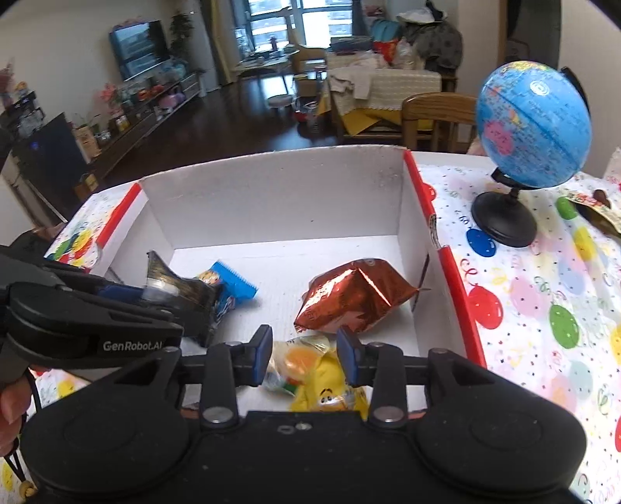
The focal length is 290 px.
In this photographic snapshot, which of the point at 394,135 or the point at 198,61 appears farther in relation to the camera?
the point at 198,61

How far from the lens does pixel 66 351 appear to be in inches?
2.87

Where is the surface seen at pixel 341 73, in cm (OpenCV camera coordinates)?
(22.3, -116.0, 147.5)

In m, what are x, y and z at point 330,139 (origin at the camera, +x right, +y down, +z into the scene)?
(0.198, -0.960, 2.080)

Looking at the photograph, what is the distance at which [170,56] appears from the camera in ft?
9.966

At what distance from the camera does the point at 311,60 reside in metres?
3.579

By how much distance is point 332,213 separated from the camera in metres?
0.298

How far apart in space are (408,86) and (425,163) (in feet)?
4.827

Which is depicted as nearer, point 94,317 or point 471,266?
point 94,317

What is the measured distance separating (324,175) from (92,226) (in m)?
0.449

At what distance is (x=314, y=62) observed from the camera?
363.3cm

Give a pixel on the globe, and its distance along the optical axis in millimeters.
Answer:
[533, 124], 170 millimeters

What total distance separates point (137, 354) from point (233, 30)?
5094 millimetres

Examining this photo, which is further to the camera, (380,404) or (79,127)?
(79,127)

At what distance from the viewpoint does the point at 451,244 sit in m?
0.295

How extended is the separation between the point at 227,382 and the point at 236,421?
0.056 ft

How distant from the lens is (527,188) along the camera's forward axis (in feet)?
0.865

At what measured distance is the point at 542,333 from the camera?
206mm
